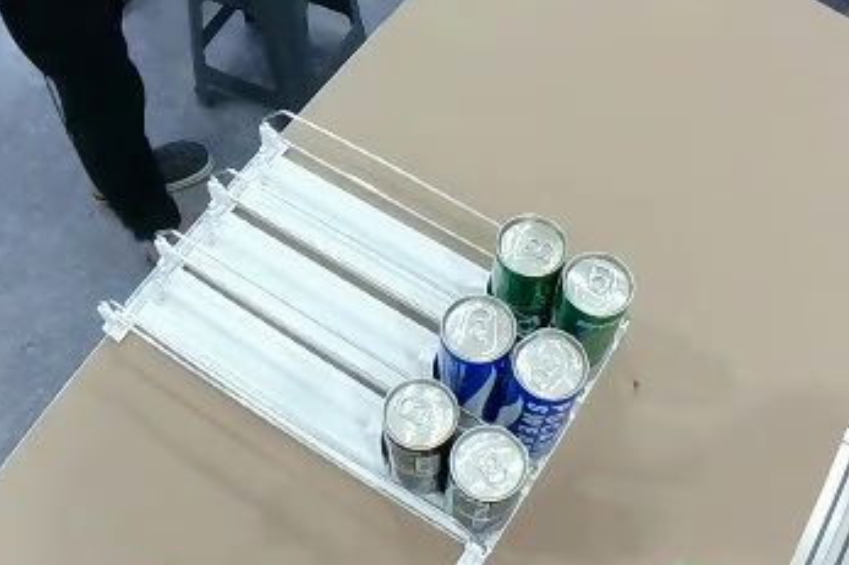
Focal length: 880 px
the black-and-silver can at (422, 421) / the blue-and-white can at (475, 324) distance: 75 millimetres
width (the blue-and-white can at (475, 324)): 46 millimetres
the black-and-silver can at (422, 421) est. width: 47 millimetres
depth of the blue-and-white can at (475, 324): 595 millimetres
